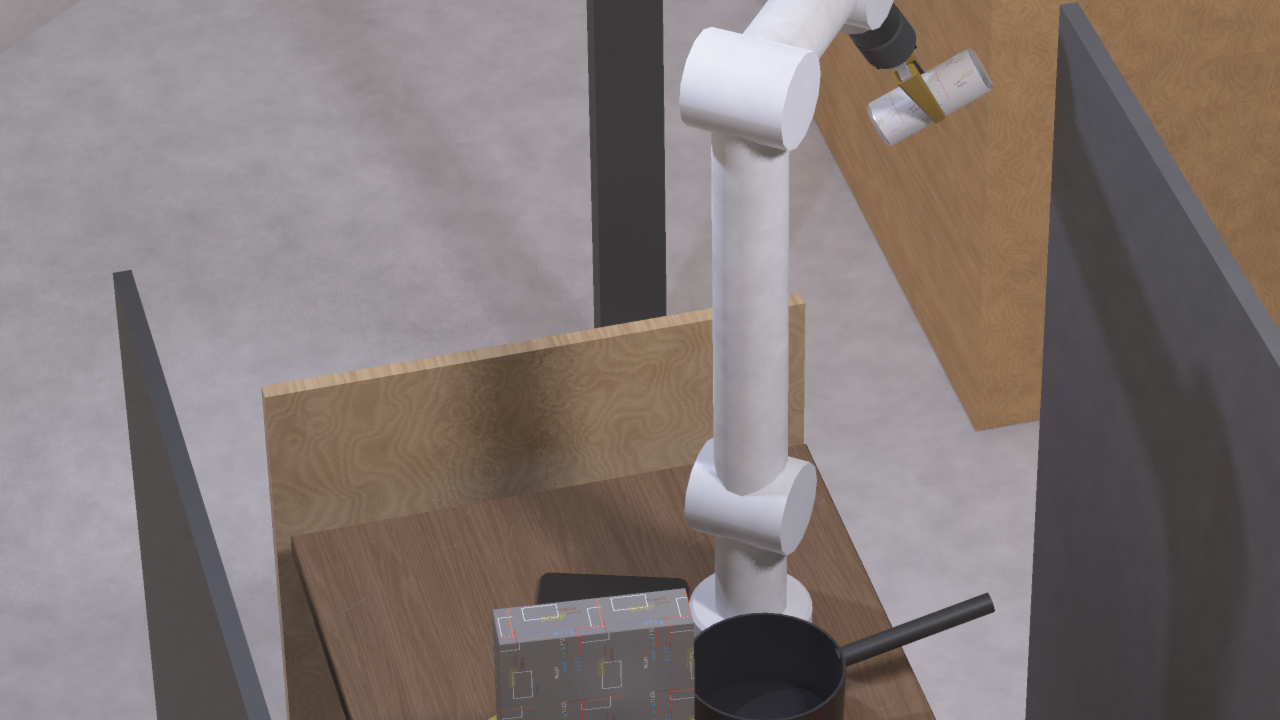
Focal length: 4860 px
For this image, determine the depth of the can near x=945, y=88.
roughly 5.33 meters
depth from camera for the pot near x=795, y=662
roughly 5.12 meters
How far away does the point at x=845, y=448 sit from the point where this was shot?
roughly 6.83 meters
I'd like the distance from the camera to the point at x=589, y=590.
roughly 5.26 meters
Report the point-to-point distance between the pot near x=795, y=662 and the can near x=945, y=88.
roughly 0.67 meters
